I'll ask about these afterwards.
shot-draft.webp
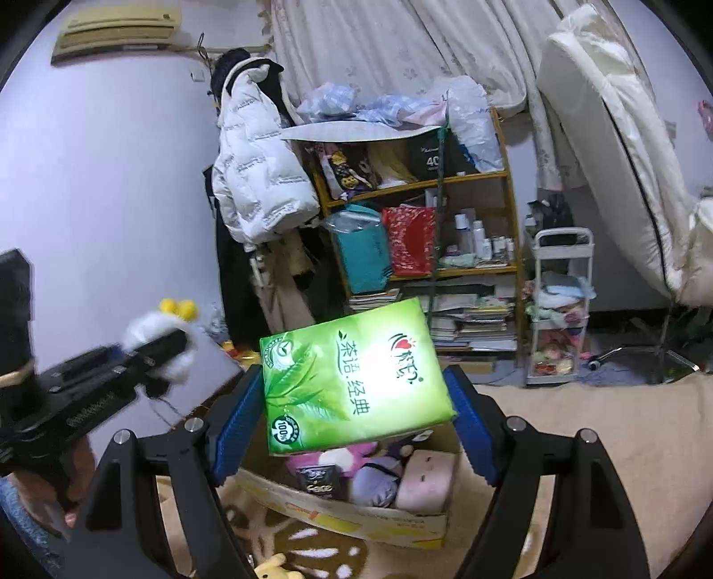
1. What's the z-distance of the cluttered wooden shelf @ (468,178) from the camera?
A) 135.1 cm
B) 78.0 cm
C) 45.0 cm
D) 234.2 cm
B
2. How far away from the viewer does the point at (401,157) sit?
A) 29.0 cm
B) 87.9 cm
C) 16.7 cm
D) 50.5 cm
B
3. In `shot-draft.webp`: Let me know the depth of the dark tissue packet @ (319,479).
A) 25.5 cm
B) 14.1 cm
A
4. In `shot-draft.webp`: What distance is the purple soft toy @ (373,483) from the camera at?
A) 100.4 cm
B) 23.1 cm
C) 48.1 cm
B
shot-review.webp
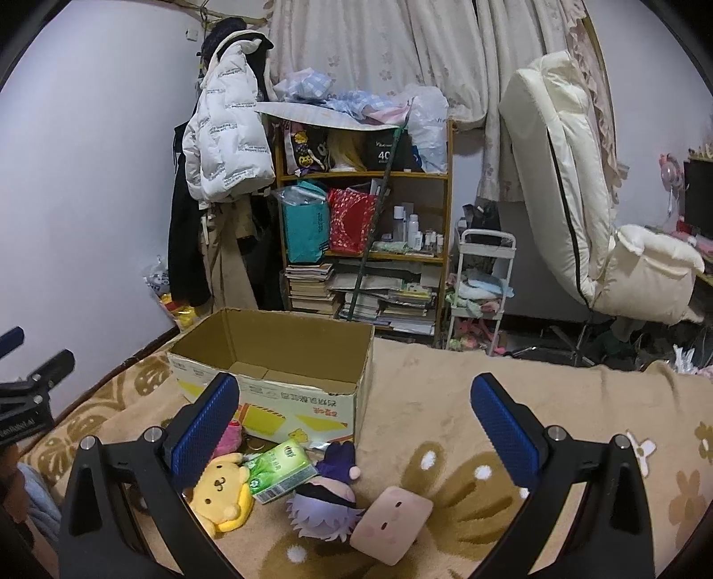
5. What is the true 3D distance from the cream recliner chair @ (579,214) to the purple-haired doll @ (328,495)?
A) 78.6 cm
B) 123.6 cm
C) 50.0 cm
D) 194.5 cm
A
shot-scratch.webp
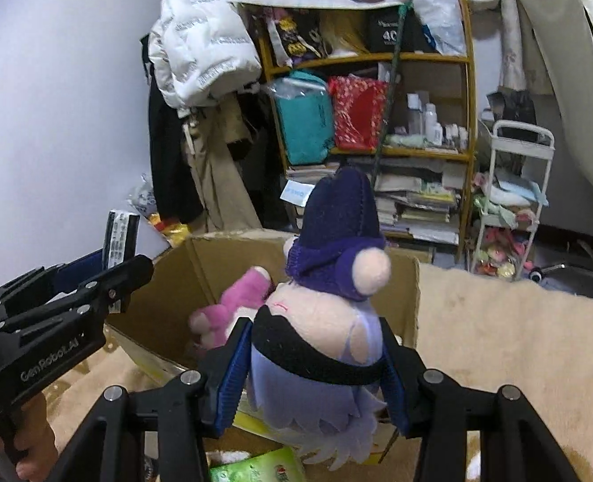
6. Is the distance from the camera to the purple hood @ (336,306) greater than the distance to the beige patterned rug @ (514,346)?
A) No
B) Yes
A
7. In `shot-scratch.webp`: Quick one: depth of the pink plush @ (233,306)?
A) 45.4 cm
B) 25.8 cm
B
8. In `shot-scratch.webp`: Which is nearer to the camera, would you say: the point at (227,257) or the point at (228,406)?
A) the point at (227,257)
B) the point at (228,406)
B
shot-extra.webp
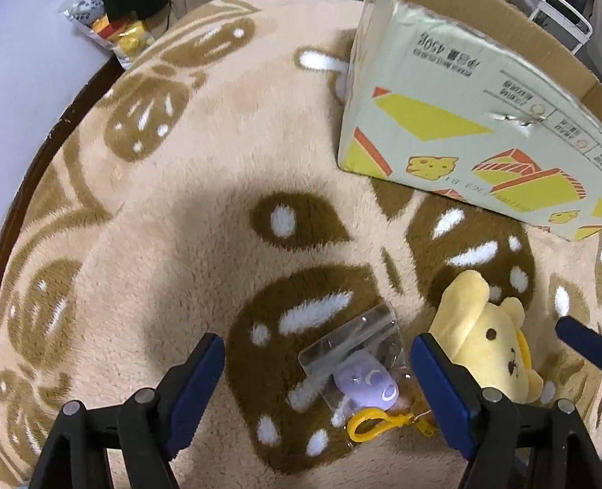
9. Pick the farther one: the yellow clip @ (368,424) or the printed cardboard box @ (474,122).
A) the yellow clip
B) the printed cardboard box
A
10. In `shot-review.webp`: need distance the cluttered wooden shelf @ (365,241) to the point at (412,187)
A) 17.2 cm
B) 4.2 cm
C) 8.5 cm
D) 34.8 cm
D
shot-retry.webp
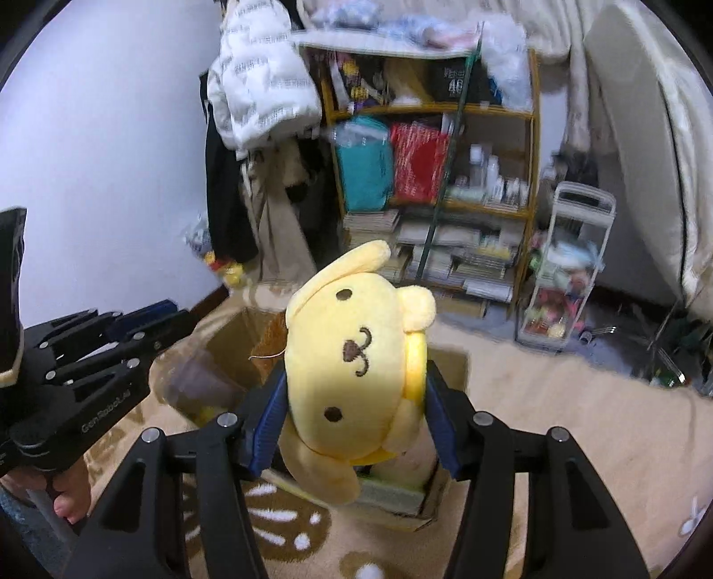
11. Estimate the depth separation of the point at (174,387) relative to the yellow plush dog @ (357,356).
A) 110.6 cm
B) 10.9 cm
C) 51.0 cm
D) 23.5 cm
B
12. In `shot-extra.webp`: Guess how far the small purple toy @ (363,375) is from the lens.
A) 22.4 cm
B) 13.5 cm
B
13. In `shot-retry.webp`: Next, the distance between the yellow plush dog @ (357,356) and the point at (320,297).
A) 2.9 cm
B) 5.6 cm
A
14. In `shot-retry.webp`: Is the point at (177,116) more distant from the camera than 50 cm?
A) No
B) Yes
B
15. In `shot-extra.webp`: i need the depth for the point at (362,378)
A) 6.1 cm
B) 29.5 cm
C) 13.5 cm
C
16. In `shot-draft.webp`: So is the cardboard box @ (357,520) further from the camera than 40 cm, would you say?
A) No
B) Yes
A
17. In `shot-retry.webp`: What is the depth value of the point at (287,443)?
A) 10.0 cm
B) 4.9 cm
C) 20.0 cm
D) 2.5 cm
A
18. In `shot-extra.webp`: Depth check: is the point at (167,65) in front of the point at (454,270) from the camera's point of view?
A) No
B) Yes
A
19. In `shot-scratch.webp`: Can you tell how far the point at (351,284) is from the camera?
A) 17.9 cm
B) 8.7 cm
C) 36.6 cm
B
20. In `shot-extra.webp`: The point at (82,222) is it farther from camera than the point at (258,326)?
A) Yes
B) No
A
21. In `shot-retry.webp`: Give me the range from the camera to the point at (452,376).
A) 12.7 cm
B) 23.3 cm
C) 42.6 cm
B
